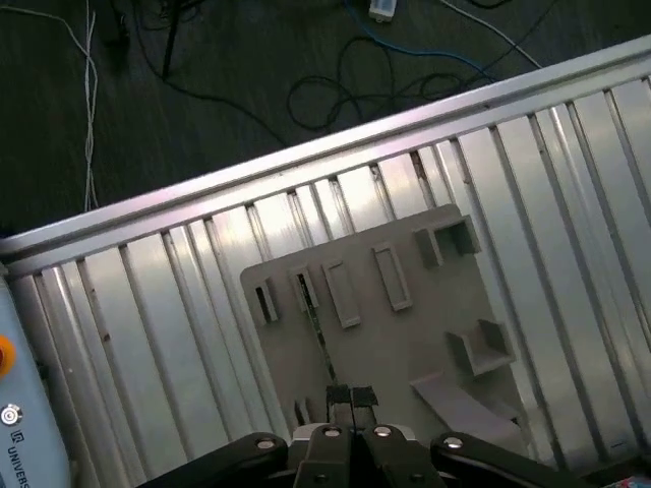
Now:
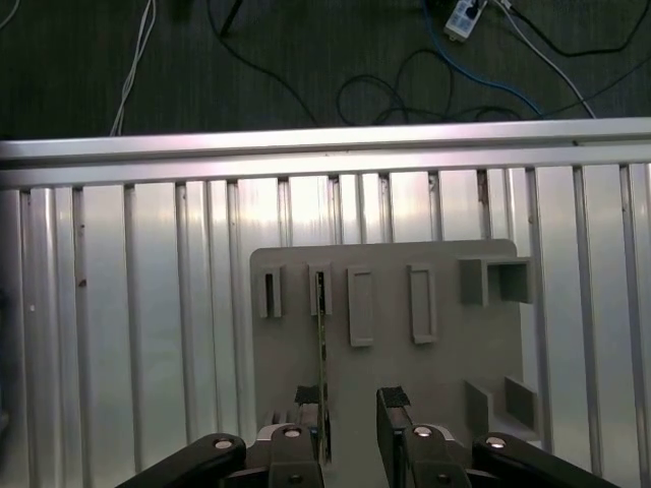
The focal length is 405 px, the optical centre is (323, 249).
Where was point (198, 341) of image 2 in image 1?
[216, 358]
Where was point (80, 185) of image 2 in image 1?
[82, 257]
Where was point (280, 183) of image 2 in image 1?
[248, 209]
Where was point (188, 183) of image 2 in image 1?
[171, 230]
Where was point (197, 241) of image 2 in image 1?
[192, 277]
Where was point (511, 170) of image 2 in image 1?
[438, 145]
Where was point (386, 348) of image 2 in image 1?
[372, 321]
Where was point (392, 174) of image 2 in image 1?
[339, 176]
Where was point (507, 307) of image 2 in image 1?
[464, 259]
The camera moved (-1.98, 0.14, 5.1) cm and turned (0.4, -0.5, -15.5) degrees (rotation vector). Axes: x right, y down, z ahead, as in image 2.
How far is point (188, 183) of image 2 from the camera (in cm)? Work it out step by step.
In image 1: (171, 230)
Lens distortion: small
With the camera's turn undone = (171, 230) rotated by (-0.4, 0.5, 15.5) degrees = (185, 194)
Parallax in y = 194 − 183 = 11 px
Pixels from centre = 194 − 249 = -55 px
Depth = (focal length × move down − pixels from centre × move ahead) ÷ parallax = (405 × 0.14 − (-55) × 5.1) ÷ 11 = (56.7 − (-280.5)) ÷ 11 = 337.2 ÷ 11 = 30.7 cm
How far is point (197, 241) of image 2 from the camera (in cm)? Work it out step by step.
In image 1: (192, 277)
Lens distortion: small
With the camera's turn undone = (192, 277) rotated by (-0.4, 0.5, 15.5) degrees = (193, 244)
Parallax in x = 193 − 197 = -4 px, too small to triangulate
Depth by eye ≈ 31.4 cm
